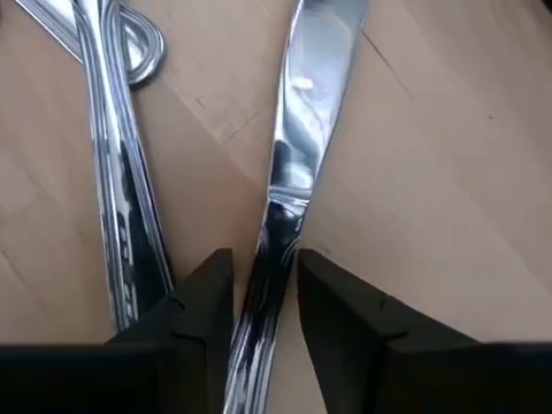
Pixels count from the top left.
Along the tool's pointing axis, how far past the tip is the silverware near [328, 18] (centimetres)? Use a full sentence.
The axial distance from the jaws to the silverware near [328, 18] is 0.8 centimetres.

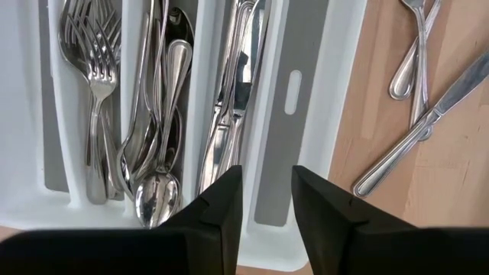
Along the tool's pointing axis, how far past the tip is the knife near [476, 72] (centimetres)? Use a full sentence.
The axial distance from the jaws to the knife near [476, 72] is 14.2 centimetres.

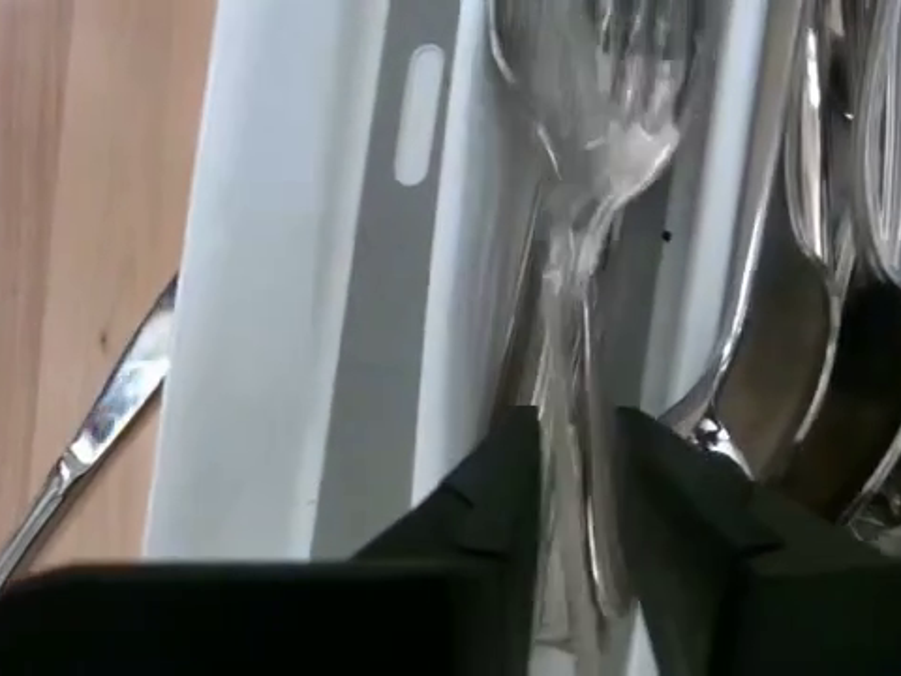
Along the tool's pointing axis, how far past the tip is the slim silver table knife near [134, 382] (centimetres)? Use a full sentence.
The axial distance from the jaws to the slim silver table knife near [134, 382] is 9.5 centimetres.

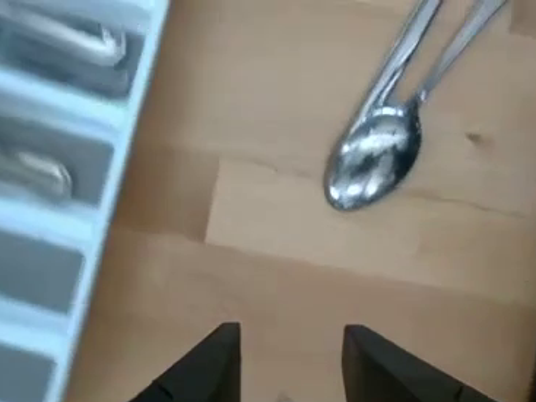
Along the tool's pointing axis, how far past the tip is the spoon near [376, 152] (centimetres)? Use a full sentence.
The axial distance from the jaws to the spoon near [376, 152] is 15.6 centimetres.

